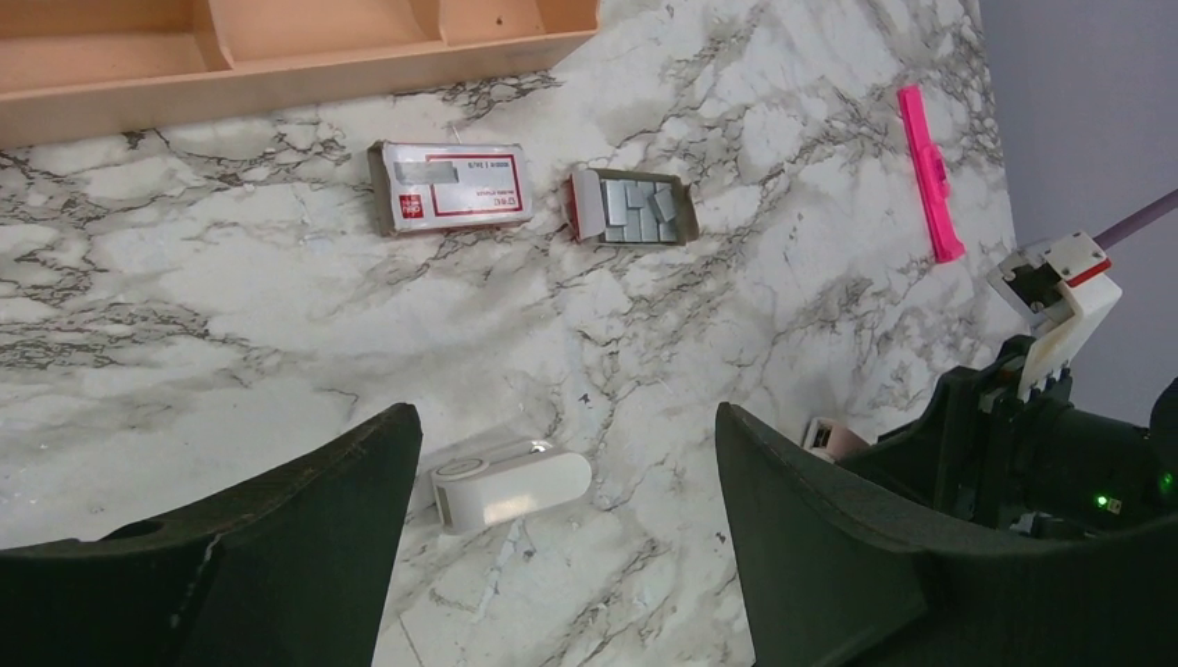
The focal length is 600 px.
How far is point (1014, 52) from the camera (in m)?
0.63
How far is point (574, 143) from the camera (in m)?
0.32
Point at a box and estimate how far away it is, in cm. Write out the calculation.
Location: (448, 186)
Edges: (374, 188), (527, 179)
Size in the image = √((527 − 374)² + (188 − 179)²) = 153 px
True size ≈ 6.9 cm
Depth = focal length × true size ÷ size in the image = 600 × 6.9 ÷ 153 = 27.1 cm
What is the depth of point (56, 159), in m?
0.20
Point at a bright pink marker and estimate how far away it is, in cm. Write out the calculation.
Location: (925, 153)
Edges: (910, 87), (952, 260)
Size in the image = √((952 − 910)² + (260 − 87)²) = 178 px
True size ≈ 15.7 cm
Depth = focal length × true size ÷ size in the image = 600 × 15.7 ÷ 178 = 52.9 cm
